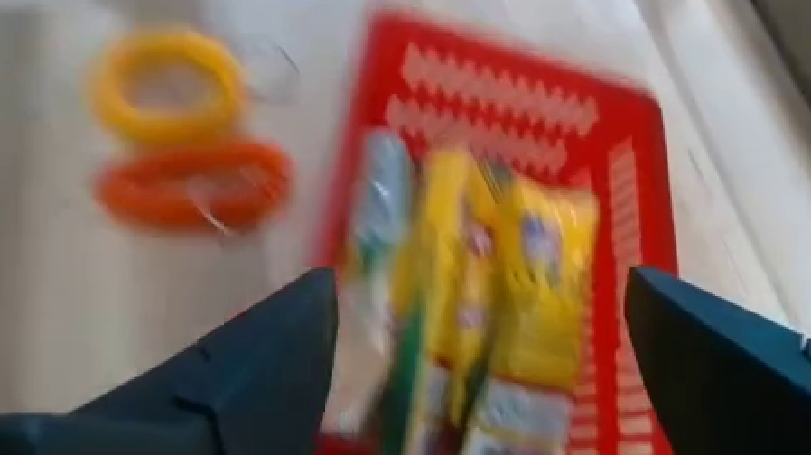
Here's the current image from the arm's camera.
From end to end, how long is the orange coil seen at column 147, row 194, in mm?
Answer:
65 mm
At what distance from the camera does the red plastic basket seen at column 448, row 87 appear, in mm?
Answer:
223 mm
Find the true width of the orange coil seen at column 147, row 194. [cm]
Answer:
3 cm
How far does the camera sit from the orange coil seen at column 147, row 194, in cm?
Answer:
20 cm
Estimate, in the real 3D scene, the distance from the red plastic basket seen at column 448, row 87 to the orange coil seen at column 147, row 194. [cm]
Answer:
11 cm
